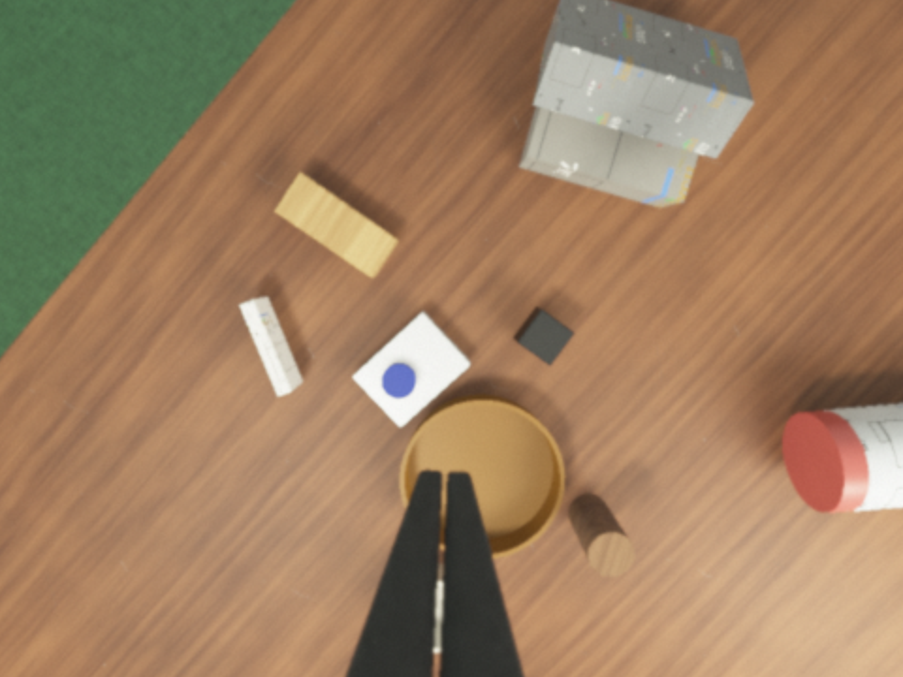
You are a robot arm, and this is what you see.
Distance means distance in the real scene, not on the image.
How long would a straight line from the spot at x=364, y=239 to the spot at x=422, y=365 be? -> 90 mm
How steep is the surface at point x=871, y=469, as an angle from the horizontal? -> 9°
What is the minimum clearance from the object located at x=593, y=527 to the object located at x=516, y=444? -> 14 mm
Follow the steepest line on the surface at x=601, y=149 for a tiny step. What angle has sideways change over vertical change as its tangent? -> 90°
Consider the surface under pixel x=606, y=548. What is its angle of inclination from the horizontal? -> 0°
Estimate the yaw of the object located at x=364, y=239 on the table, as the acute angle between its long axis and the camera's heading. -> 52°
